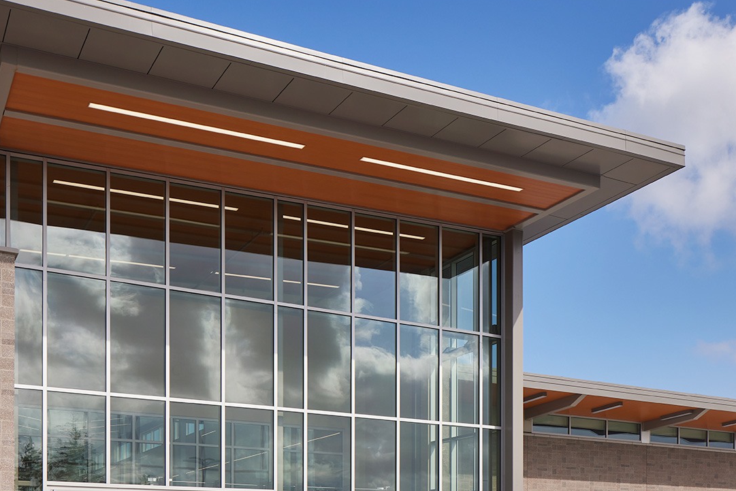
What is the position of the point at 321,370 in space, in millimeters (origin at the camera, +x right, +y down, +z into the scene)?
(-979, 2606, 21526)

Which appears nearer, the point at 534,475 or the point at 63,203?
the point at 63,203

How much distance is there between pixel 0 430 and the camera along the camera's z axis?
1770cm

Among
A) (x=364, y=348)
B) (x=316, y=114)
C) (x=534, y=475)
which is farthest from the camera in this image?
(x=534, y=475)

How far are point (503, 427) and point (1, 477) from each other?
11123mm

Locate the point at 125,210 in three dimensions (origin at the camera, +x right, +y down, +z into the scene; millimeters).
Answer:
(-4712, -660, 20446)

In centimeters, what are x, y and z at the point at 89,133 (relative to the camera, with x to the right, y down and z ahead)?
(-490, -196, 1866)

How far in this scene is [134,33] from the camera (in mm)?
15910

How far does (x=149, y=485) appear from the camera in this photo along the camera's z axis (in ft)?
62.4

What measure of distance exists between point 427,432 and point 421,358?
1.63m

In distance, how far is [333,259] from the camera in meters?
22.3

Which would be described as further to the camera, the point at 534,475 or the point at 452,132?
the point at 534,475

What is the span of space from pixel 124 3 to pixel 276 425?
8848 millimetres

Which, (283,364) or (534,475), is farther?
(534,475)

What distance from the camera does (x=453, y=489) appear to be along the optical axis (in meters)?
22.6

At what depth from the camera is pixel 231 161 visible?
65.7ft

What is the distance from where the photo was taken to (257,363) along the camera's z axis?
20.9 metres

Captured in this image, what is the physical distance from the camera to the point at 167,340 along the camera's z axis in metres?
20.0

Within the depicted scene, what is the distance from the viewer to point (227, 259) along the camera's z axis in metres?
21.1

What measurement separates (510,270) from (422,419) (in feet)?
13.9

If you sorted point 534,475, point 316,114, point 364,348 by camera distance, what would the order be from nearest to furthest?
point 316,114, point 364,348, point 534,475

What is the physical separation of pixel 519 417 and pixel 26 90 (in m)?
12.8

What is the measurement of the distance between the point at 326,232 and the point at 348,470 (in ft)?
16.7
